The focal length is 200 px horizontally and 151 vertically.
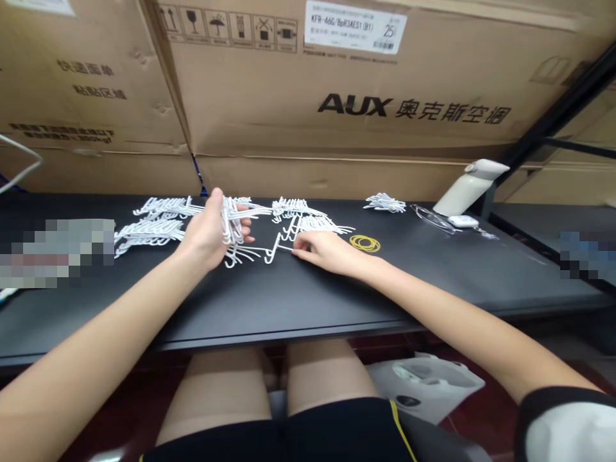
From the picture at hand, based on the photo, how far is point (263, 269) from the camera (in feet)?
1.026

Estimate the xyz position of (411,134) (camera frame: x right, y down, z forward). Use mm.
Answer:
(212, -264, 416)

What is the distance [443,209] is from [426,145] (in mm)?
219

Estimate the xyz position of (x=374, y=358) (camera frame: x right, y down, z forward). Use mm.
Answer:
(251, 633, 754)

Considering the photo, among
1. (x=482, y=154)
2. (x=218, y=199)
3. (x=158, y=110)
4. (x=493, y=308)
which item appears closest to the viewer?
(x=218, y=199)

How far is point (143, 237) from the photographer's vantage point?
0.327 meters

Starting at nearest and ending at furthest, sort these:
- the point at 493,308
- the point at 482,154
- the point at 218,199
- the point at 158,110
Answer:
the point at 218,199, the point at 493,308, the point at 158,110, the point at 482,154

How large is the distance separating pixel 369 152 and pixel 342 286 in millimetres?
374

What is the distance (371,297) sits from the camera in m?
0.293

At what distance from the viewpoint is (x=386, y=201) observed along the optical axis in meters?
0.493

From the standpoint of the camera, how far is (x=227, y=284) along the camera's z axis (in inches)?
11.58

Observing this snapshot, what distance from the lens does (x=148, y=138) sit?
1.214ft

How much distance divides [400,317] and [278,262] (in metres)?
0.204

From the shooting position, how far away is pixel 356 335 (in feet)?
1.653

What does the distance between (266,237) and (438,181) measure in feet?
1.579

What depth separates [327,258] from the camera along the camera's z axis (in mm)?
272

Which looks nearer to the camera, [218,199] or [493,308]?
[218,199]

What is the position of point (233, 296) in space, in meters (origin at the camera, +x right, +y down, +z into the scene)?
(-0.106, 0.123, 0.283)

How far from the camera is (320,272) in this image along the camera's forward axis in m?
0.315

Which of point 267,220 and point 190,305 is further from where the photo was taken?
point 267,220

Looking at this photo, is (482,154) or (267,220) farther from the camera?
(482,154)

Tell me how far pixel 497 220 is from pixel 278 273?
2.086ft

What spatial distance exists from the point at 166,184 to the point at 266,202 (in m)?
0.227
